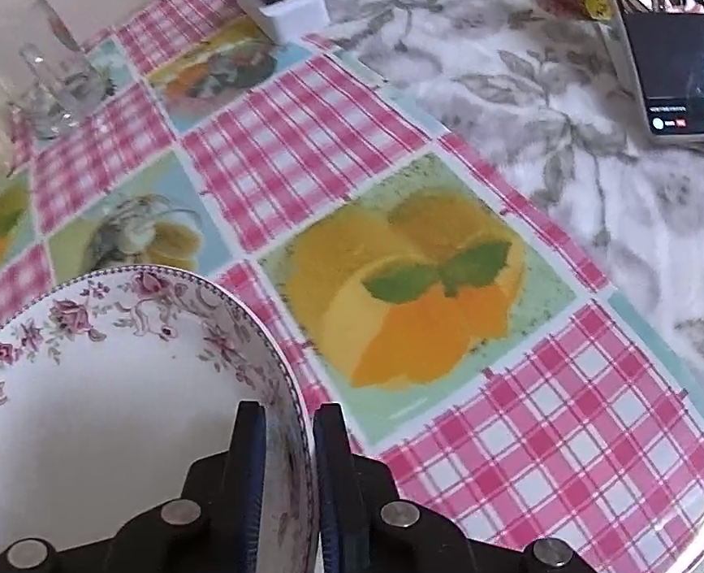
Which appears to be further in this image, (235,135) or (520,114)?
(235,135)

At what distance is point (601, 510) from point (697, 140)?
205 mm

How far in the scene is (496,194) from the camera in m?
0.249

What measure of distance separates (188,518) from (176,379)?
0.094 meters

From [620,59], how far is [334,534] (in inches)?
13.24

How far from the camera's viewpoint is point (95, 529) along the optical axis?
142 mm

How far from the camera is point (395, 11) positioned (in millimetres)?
349

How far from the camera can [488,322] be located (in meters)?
0.217

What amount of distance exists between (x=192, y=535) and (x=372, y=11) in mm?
387

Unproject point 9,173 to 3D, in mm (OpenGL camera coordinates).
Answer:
(-311, 106, -372)

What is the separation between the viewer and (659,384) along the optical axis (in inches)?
7.20

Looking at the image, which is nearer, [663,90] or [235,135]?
[663,90]

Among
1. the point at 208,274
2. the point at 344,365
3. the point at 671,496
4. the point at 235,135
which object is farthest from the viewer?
the point at 235,135

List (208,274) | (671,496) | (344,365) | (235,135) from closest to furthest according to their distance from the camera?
(671,496), (344,365), (208,274), (235,135)

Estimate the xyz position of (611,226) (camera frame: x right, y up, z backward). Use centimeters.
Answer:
(13.1, 2.9, -22.5)

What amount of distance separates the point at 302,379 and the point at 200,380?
0.072 metres

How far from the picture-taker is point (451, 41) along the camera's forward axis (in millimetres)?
316

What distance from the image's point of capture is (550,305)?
0.702ft

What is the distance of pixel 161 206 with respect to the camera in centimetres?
29.8

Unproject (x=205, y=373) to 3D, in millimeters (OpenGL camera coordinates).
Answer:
(-48, -29, -158)

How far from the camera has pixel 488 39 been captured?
0.311 m

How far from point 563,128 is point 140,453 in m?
0.266

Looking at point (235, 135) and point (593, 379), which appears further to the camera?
point (235, 135)
